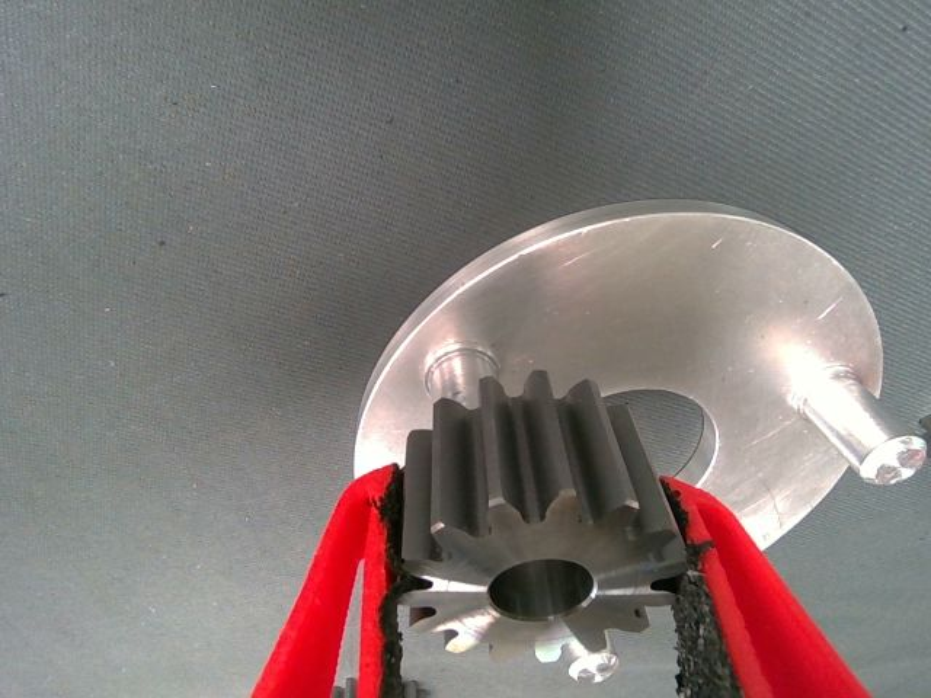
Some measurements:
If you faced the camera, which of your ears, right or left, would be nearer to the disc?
Left.
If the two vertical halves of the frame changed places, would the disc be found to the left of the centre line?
Yes.
